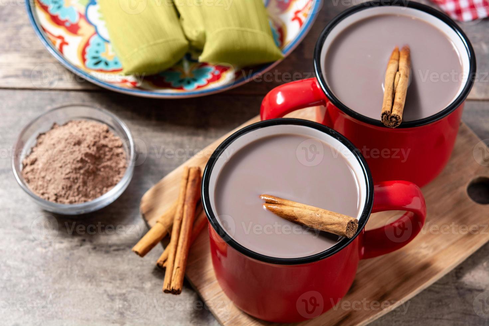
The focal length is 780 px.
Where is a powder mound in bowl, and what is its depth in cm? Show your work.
Position in the image: (75, 163)
Endpoints: (23, 176), (122, 148)
Size in the image = √((122 - 23)² + (176 - 148)²) = 103 px
Real size ≈ 6.6 cm
Depth = focal length × real size / size in the image = 780 × 6.6 / 103 = 50.0 cm
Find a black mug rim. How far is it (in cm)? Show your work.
Position in the image: (286, 260)
Endpoints: (201, 194), (373, 192)
Size in the image = √((373 - 201)² + (194 - 192)²) = 172 px
Real size ≈ 8.4 cm
Depth = focal length × real size / size in the image = 780 × 8.4 / 172 = 38.1 cm
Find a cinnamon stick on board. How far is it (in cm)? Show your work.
Position in the image: (185, 232)
Endpoints: (173, 293), (197, 167)
Size in the image = √((197 - 173)² + (293 - 167)²) = 128 px
Real size ≈ 7.5 cm
Depth = focal length × real size / size in the image = 780 × 7.5 / 128 = 45.7 cm
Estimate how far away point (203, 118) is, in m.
0.539
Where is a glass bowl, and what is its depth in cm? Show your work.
Position in the image: (61, 119)
Endpoints: (15, 143), (133, 164)
Size in the image = √((133 - 15)² + (164 - 143)²) = 120 px
Real size ≈ 7.9 cm
Depth = focal length × real size / size in the image = 780 × 7.9 / 120 = 51.4 cm
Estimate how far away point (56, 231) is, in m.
0.503
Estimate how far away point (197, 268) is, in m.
0.453
